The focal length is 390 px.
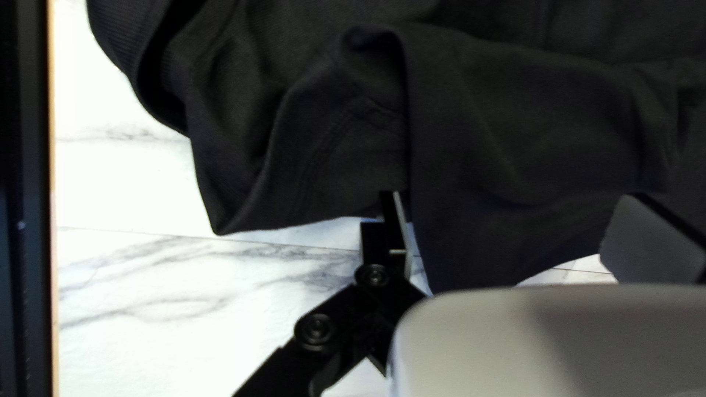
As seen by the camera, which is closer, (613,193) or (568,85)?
(568,85)

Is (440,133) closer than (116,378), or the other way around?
(440,133)

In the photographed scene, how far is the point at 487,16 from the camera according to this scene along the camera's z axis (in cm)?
16.9

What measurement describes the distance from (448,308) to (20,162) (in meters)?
0.179

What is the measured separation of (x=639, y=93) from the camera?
19.0 cm

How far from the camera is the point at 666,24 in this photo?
198mm

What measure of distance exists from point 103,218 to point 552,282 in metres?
0.279

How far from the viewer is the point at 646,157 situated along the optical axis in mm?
205

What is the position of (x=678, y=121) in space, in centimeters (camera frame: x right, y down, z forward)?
(18.0, -4.2, 20.8)

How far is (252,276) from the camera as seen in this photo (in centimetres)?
20.6

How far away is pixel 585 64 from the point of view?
18.2 centimetres

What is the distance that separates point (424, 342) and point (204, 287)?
0.157 m

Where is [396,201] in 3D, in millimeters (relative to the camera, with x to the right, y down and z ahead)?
(19, 0, 135)

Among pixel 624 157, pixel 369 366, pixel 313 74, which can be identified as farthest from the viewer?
pixel 369 366

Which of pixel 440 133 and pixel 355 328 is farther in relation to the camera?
pixel 440 133

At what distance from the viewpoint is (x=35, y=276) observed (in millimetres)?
179

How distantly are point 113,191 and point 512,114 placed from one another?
18.4 centimetres

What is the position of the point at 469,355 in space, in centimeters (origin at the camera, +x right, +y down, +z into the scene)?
(2.2, 2.7, 6.8)

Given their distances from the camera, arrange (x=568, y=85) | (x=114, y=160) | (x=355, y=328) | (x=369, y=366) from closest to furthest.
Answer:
(x=355, y=328)
(x=114, y=160)
(x=568, y=85)
(x=369, y=366)

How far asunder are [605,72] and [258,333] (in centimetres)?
22.5

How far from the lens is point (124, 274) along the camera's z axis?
0.186m

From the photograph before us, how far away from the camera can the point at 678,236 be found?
118 millimetres

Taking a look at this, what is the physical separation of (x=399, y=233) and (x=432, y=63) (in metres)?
0.075
